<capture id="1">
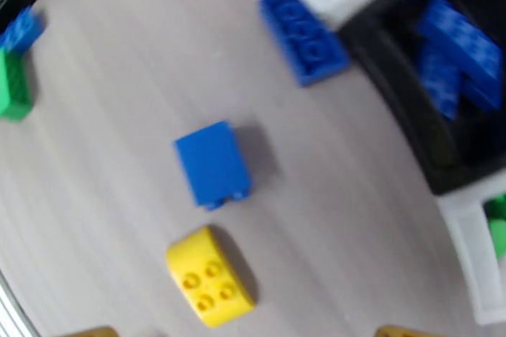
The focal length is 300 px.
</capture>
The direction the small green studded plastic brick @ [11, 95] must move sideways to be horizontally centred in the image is right.
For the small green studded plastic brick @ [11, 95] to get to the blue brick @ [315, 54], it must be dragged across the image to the right.
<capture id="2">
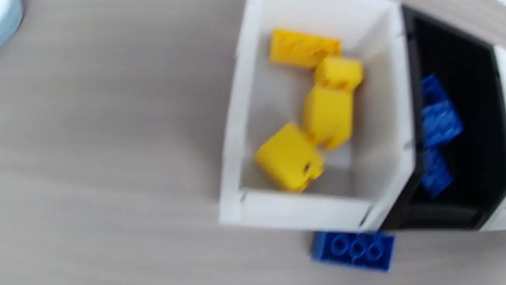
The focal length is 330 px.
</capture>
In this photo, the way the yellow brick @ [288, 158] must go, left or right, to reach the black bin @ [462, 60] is right.
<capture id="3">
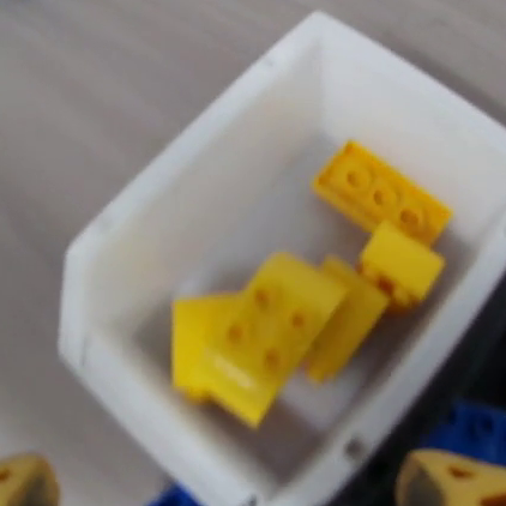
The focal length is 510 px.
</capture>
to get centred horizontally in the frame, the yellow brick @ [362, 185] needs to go left.
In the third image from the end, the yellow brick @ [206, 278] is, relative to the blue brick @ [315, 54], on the left.
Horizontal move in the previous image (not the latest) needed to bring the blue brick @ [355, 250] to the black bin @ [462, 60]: right.
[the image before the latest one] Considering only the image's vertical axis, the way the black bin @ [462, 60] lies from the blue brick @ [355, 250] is up.
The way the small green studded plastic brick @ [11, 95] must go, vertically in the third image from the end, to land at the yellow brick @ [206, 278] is down.
